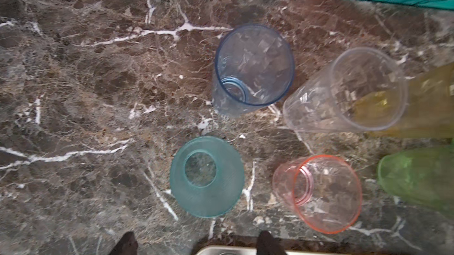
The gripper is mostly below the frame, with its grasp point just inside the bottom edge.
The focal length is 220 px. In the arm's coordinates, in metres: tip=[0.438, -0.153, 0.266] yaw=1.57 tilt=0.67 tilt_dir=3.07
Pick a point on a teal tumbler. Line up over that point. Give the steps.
Teal tumbler: at (206, 175)
Spot straight below the gripper: (185, 198)
Error right in the picture: about 0.022 m
Error up in the picture: about 0.021 m
Picture right, in the arm's axes = (cos(yaw), sin(yaw)) = (cos(1.57), sin(1.57)) = (0.001, 1.000)
Picture up, in the arm's axes = (-sin(yaw), cos(yaw)) = (-1.000, 0.001)
Move = error right * picture right + error up * picture up = 0.022 * (0.001, 1.000) + 0.021 * (-1.000, 0.001) = (-0.021, 0.022) m
Target = tip + move = (0.438, -0.153) + (-0.021, 0.022) = (0.417, -0.131) m
Distance to move = sqrt((-0.021)^2 + 0.022^2) = 0.030 m
Already lined up (within 0.02 m)? 0.030 >= 0.02, so no
